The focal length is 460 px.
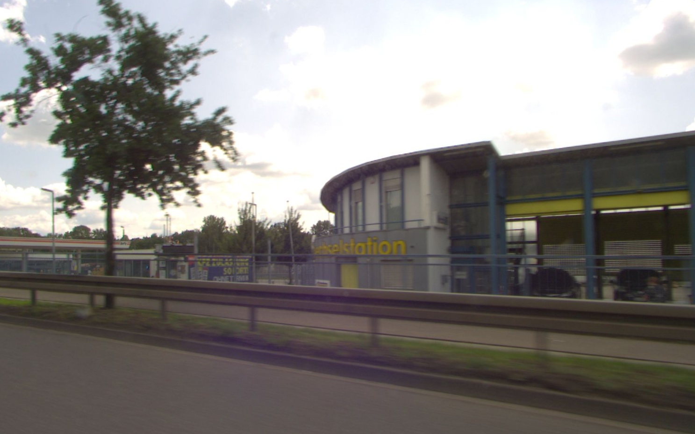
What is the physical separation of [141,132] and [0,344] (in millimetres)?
4608

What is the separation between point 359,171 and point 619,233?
616 inches

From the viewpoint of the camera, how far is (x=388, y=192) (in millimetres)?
21029

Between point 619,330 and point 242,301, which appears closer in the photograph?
point 619,330

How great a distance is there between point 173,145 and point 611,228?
84.2 feet

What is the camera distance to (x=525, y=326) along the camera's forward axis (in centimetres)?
479

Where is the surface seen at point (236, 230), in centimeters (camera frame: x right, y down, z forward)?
(-817, 97, 3321)

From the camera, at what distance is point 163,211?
11.3 m

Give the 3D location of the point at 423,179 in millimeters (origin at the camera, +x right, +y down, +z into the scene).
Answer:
(3036, -1445, 18882)

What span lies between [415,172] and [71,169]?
44.1ft

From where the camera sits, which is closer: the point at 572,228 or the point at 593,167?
the point at 593,167

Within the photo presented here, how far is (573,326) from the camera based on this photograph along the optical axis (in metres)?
4.61

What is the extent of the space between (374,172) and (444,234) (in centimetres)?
418

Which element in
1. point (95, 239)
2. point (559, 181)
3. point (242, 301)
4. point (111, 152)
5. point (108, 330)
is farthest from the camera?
point (95, 239)

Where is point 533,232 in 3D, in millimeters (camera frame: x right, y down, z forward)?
(11314, 941, 28898)

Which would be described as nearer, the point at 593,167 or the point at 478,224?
the point at 593,167

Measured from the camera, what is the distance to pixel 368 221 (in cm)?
2168

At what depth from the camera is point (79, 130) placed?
28.2ft

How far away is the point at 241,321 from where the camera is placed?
8.22 m

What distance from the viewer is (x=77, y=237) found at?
52.1m

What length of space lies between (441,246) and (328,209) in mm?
10591

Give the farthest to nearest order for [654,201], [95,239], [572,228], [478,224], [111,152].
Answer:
1. [95,239]
2. [572,228]
3. [478,224]
4. [654,201]
5. [111,152]

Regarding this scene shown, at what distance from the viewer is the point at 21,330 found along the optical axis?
7.52 m
